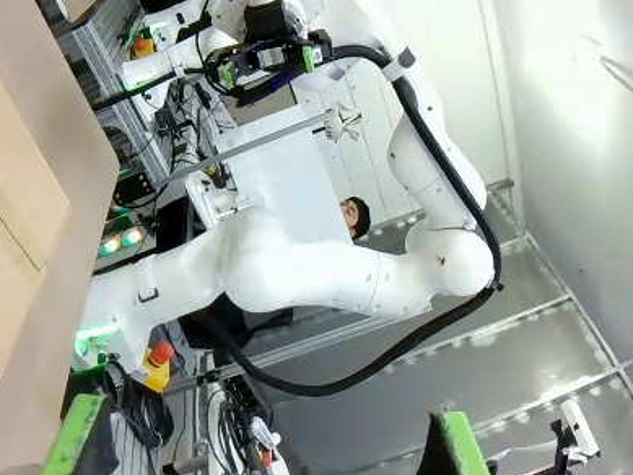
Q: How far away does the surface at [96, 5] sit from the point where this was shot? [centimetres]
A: around 178.0 centimetres
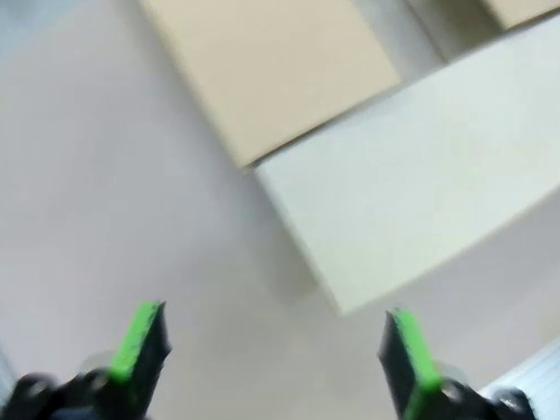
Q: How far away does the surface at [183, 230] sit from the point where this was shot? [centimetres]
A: around 38.2 centimetres
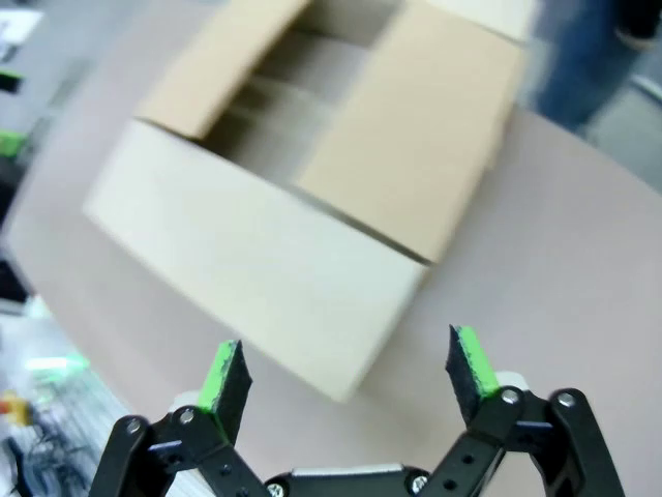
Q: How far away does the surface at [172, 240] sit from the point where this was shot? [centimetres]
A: around 32.9 centimetres
